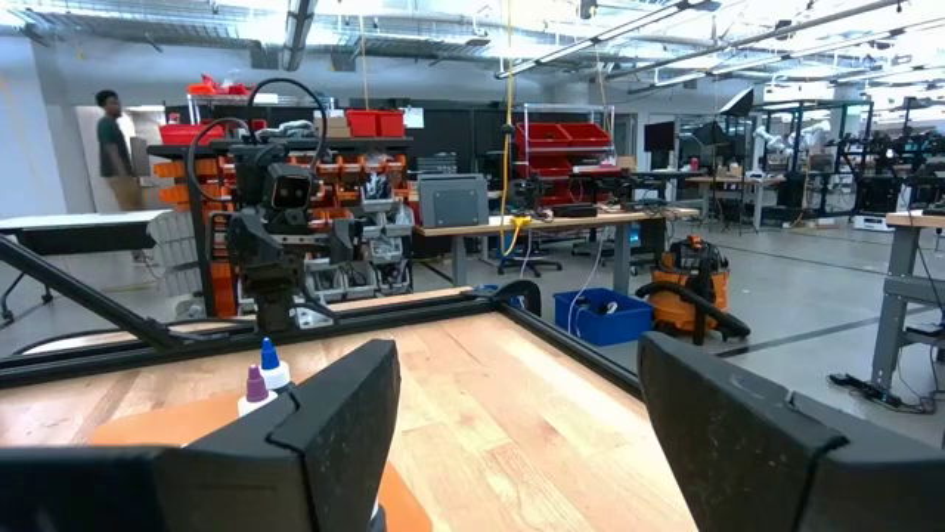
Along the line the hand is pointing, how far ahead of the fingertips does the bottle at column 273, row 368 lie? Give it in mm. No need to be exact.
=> Something like 242 mm.
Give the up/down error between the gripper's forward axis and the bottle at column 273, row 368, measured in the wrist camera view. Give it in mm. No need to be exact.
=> A correction of 161 mm down.
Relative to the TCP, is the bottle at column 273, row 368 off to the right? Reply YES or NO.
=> NO
